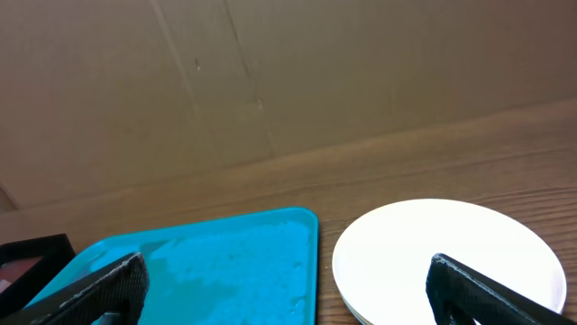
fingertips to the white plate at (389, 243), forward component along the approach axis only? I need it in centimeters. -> 18.7 cm
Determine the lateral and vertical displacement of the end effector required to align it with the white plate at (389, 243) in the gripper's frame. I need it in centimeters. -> 11.5 cm to the right, 14.7 cm down
